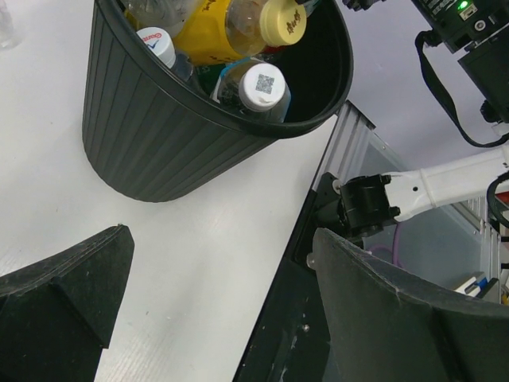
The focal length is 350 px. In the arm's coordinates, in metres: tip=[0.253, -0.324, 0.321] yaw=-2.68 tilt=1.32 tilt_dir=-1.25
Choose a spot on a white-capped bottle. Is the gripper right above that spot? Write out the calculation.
White-capped bottle: at (251, 91)
Going straight down, the gripper lands at: (103, 298)
Error right in the image ≈ 0.036 m
Error up in the image ≈ 0.113 m
Image right, in the arm's axes = (cos(yaw), sin(yaw)) = (cos(-2.68), sin(-2.68)) = (-0.895, -0.445)
Image up, in the arm's axes = (-sin(yaw), cos(yaw)) = (0.445, -0.895)
Move = error right × image right + error up × image up = 0.036 × (-0.895, -0.445) + 0.113 × (0.445, -0.895) = (0.018, -0.117) m
New position = tip + move = (0.253, -0.324) + (0.018, -0.117) = (0.271, -0.441) m
Length of the move = √(0.018² + (-0.117)²) = 0.118 m
Lined up (within 0.02 m)? 0.118 ≥ 0.02, so no
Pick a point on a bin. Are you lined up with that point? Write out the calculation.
Bin: at (165, 139)
Going straight down, the gripper lands at: (103, 298)
Error right in the image ≈ 0.002 m
Error up in the image ≈ 0.109 m
Image right, in the arm's axes = (cos(yaw), sin(yaw)) = (cos(-2.68), sin(-2.68)) = (-0.895, -0.445)
Image up, in the arm's axes = (-sin(yaw), cos(yaw)) = (0.445, -0.895)
Move = error right × image right + error up × image up = 0.002 × (-0.895, -0.445) + 0.109 × (0.445, -0.895) = (0.047, -0.098) m
New position = tip + move = (0.253, -0.324) + (0.047, -0.098) = (0.300, -0.422) m
Length of the move = √(0.047² + (-0.098)²) = 0.109 m
Lined up (within 0.02 m)? 0.109 ≥ 0.02, so no
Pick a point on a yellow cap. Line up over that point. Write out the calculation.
Yellow cap: at (282, 25)
Going straight down, the gripper lands at: (103, 298)
Error right in the image ≈ 0.046 m
Error up in the image ≈ 0.153 m
Image right, in the arm's axes = (cos(yaw), sin(yaw)) = (cos(-2.68), sin(-2.68)) = (-0.895, -0.445)
Image up, in the arm's axes = (-sin(yaw), cos(yaw)) = (0.445, -0.895)
Move = error right × image right + error up × image up = 0.046 × (-0.895, -0.445) + 0.153 × (0.445, -0.895) = (0.027, -0.157) m
New position = tip + move = (0.253, -0.324) + (0.027, -0.157) = (0.280, -0.481) m
Length of the move = √(0.027² + (-0.157)²) = 0.159 m
Lined up before moving (within 0.02 m)? 0.159 ≥ 0.02, so no
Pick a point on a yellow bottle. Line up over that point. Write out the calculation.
Yellow bottle: at (231, 28)
Going straight down, the gripper lands at: (103, 298)
Error right in the image ≈ 0.023 m
Error up in the image ≈ 0.173 m
Image right, in the arm's axes = (cos(yaw), sin(yaw)) = (cos(-2.68), sin(-2.68)) = (-0.895, -0.445)
Image up, in the arm's axes = (-sin(yaw), cos(yaw)) = (0.445, -0.895)
Move = error right × image right + error up × image up = 0.023 × (-0.895, -0.445) + 0.173 × (0.445, -0.895) = (0.056, -0.165) m
New position = tip + move = (0.253, -0.324) + (0.056, -0.165) = (0.309, -0.489) m
Length of the move = √(0.056² + (-0.165)²) = 0.174 m
Lined up before moving (within 0.02 m)? 0.174 ≥ 0.02, so no
